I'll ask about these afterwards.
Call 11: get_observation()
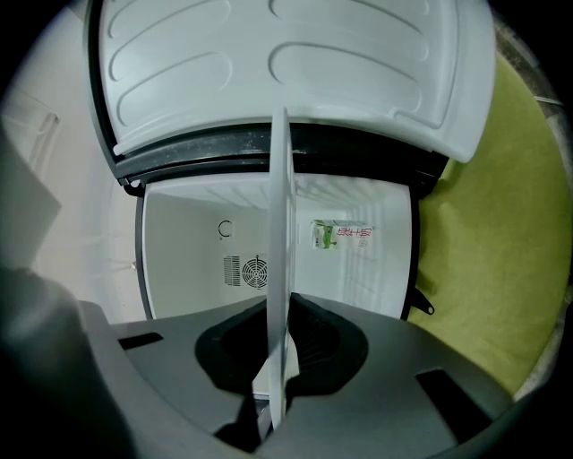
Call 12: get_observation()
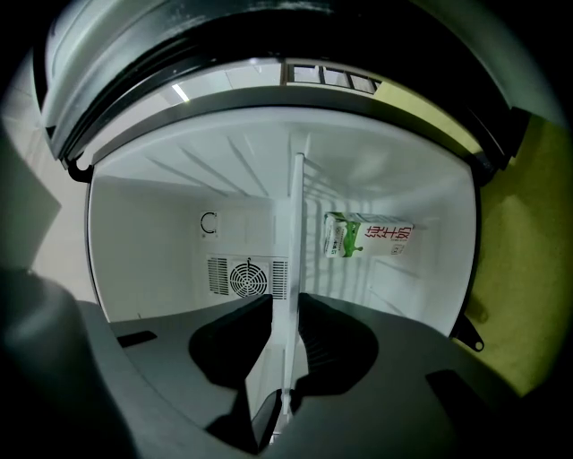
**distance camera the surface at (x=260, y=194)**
Roughly 22.6 cm.

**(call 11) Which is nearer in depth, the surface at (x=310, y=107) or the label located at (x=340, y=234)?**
The surface at (x=310, y=107).

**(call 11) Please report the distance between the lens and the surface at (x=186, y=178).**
Roughly 15.6 cm.

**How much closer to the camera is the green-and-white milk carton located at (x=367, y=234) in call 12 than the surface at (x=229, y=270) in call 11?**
21.3 cm.

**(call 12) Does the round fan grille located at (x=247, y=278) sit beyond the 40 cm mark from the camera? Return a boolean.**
False

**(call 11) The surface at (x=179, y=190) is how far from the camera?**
Roughly 17.2 cm.

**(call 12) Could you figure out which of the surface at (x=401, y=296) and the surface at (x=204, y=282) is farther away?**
The surface at (x=204, y=282).

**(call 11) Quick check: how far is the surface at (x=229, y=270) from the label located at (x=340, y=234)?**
Roughly 30.8 cm.

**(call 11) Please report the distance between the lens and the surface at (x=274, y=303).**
Roughly 6.8 cm.

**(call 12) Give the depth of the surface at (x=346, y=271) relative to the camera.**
Roughly 25.9 cm.

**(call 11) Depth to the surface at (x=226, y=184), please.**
Roughly 16.5 cm.

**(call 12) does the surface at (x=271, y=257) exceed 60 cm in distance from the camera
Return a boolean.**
False

